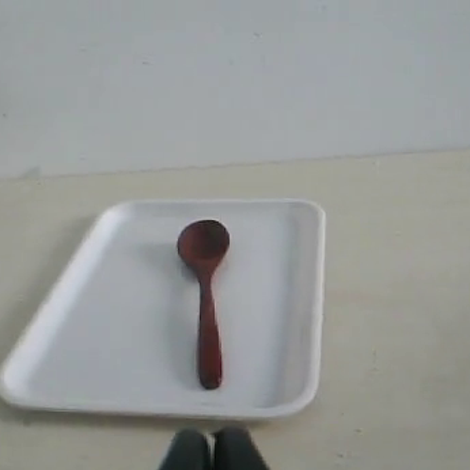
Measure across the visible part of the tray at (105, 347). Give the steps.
True span: about 19.8 cm
Edges: (43, 302), (322, 311)
Apparent span = sqrt((322 - 43)^2 + (311 - 302)^2) = 279 px
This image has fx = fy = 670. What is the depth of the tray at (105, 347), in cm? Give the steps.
Distance from the camera = focal length * true span / apparent span = 670 * 19.8 / 279 = 47.5 cm
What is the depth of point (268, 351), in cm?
43.0
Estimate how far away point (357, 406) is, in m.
0.384
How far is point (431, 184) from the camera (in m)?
0.617
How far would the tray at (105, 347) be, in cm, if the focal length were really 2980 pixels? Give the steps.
Distance from the camera = focal length * true span / apparent span = 2980 * 19.8 / 279 = 211.5 cm
